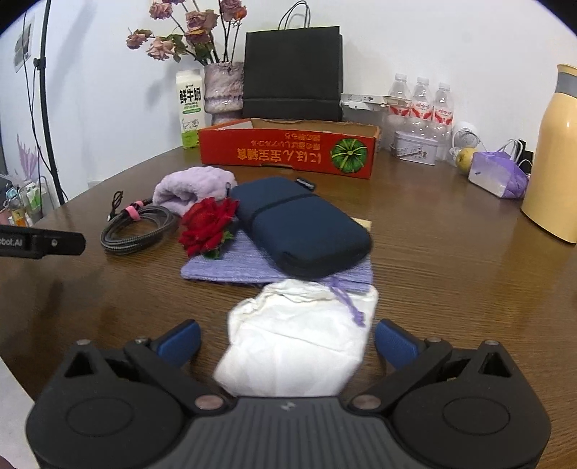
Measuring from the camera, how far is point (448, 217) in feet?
0.987

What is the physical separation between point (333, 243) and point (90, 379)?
0.500 ft

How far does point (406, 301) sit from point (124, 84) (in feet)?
3.842

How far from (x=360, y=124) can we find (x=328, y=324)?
21.48 inches

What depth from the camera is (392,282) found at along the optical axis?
0.642 feet

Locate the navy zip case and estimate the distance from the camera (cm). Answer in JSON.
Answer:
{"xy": [301, 226], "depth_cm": 18.3}

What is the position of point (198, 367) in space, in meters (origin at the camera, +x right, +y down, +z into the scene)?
(-0.050, 0.060, 0.135)

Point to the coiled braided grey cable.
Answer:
(139, 231)

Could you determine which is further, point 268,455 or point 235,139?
point 235,139

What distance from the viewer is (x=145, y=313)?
0.165 m

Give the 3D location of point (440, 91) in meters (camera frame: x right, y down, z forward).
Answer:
(0.399, -0.445, 0.518)

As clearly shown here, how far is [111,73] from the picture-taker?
0.715m

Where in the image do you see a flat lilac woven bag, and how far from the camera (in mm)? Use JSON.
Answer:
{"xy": [231, 265], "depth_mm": 203}

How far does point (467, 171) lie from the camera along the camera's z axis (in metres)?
0.482

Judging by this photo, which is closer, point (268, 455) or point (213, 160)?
point (268, 455)

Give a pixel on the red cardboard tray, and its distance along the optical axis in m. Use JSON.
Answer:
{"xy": [289, 153], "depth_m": 0.420}

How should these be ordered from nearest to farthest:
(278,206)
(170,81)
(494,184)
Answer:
(278,206)
(494,184)
(170,81)

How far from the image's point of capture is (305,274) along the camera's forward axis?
168 millimetres

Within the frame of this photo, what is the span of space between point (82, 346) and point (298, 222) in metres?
0.153

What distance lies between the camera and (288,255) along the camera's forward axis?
0.539ft

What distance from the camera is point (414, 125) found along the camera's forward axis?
1.889ft
